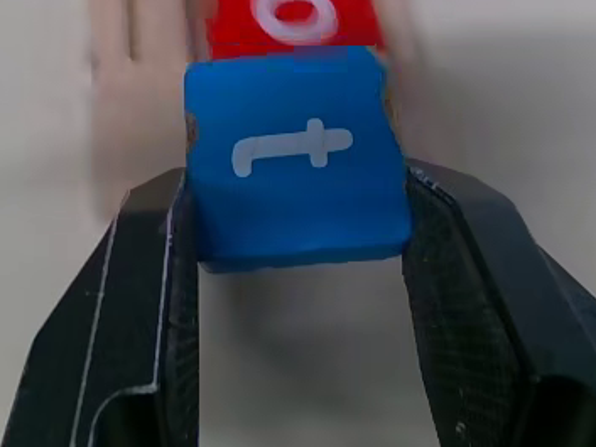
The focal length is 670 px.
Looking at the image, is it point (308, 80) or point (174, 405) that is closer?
point (174, 405)

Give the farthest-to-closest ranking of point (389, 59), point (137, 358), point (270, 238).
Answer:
point (389, 59) > point (270, 238) > point (137, 358)

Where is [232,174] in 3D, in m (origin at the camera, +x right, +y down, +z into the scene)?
(-0.009, -0.007, 0.093)

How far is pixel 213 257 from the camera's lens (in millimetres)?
91

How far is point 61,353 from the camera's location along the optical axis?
0.06 metres

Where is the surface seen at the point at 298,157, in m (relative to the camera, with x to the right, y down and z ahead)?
(0.000, -0.009, 0.094)

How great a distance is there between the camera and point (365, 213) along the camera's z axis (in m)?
0.09

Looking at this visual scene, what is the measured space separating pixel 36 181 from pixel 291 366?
0.05 metres

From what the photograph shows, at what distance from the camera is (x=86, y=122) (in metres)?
0.11

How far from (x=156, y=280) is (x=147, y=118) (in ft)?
0.18

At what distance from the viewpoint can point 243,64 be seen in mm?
99

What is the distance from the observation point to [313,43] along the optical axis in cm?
10.9

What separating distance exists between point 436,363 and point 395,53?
0.225 feet

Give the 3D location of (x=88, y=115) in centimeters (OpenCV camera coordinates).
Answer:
(-3.7, -1.9, 11.5)

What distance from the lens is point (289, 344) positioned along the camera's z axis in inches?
4.02

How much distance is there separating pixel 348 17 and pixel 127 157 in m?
0.04

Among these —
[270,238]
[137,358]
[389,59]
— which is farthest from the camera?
[389,59]

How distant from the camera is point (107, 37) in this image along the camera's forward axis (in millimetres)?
121

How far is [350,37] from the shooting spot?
0.11m

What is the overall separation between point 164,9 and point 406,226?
0.07 meters

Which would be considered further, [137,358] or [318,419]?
[318,419]
